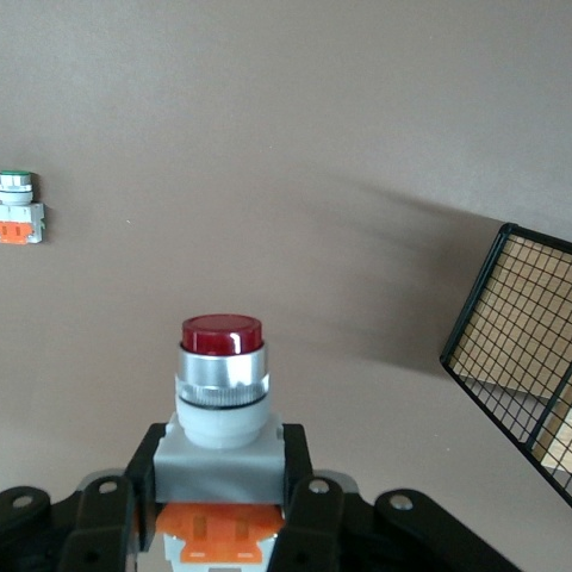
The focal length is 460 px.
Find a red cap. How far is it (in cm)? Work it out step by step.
Pixel: (217, 334)
Edges: (182, 335), (261, 335)
Apparent size = 261 - 182 = 79 px
Physical size ≈ 2.2 cm
Distance from the camera = focal length × physical size / apparent size = 460 × 2.2 / 79 = 12.8 cm
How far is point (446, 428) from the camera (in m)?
0.515
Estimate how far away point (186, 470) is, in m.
0.127
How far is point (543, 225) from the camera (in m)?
0.443
